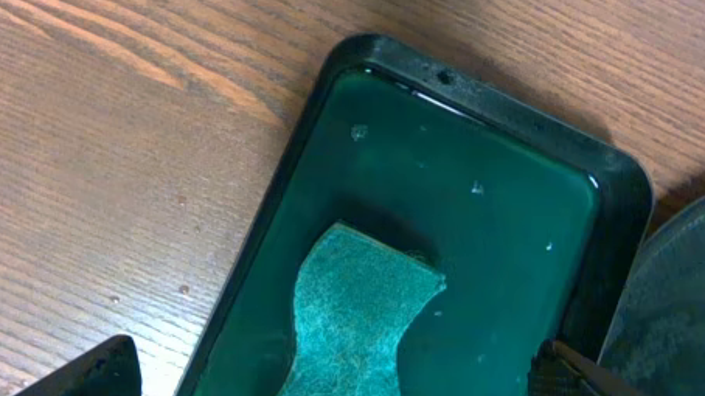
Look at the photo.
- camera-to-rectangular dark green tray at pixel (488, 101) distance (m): 0.272
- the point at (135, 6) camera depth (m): 0.273
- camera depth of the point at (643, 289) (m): 0.303
